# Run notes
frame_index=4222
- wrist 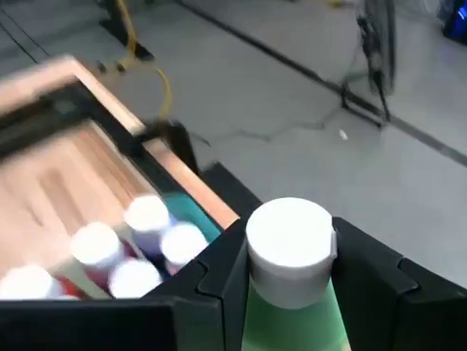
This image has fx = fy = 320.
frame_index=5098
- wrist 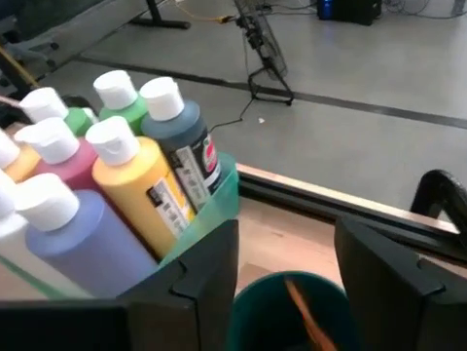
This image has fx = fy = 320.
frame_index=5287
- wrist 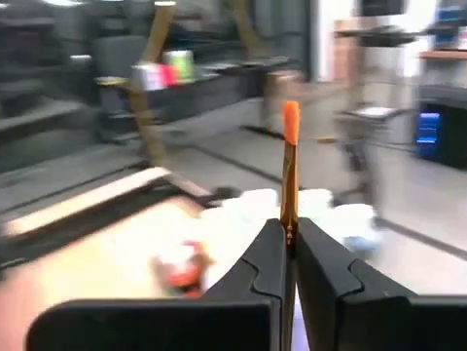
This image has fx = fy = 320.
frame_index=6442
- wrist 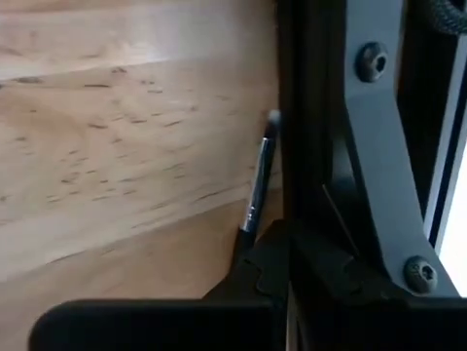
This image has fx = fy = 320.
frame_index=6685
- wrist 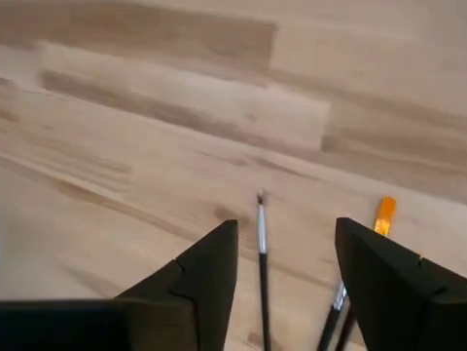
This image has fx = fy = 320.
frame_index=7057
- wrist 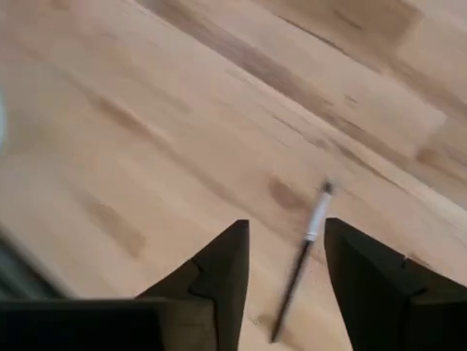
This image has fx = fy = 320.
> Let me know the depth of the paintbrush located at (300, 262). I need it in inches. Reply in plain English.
Approximately 9.8in.
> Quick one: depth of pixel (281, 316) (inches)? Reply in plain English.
It's roughly 10.5in from the lens.
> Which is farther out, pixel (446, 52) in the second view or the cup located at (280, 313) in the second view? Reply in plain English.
My answer is pixel (446, 52) in the second view.
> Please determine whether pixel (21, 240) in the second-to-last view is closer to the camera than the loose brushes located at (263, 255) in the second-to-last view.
no
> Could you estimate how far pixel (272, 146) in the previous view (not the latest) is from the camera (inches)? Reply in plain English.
Close to 9.4in.
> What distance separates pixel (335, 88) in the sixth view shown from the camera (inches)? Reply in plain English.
It's about 8.4in away.
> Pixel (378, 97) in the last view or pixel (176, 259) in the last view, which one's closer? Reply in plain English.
Pixel (378, 97) in the last view is closer.
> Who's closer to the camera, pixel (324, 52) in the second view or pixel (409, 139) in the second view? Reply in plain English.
Pixel (409, 139) in the second view sits closer.
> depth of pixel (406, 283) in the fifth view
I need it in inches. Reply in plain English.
That's 2.4in.
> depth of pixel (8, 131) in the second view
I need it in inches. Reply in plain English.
Roughly 22.7in.
